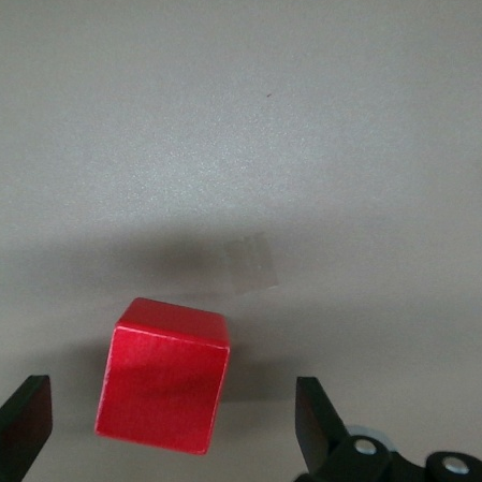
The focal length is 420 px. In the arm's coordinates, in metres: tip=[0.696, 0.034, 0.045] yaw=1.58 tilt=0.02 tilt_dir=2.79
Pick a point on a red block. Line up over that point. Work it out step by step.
Red block: pixel (168, 361)
Spot straight below the gripper: (175, 379)
Error right in the picture ≈ -0.003 m
Error up in the picture ≈ 0.007 m
Picture right, in the arm's axes = (cos(yaw), sin(yaw)) = (cos(1.58), sin(1.58)) = (-0.009, 1.000)
Picture up, in the arm's axes = (-sin(yaw), cos(yaw)) = (-1.000, -0.009)
Move = error right × picture right + error up × picture up = -0.003 × (-0.009, 1.000) + 0.007 × (-1.000, -0.009) = (-0.007, -0.003) m
Target = tip + move = (0.696, 0.034) + (-0.007, -0.003) = (0.689, 0.031) m
Distance to move = √((-0.007)² + (-0.003)²) = 0.008 m
Lined up before the move (within 0.02 m)? 0.008 < 0.02, so yes
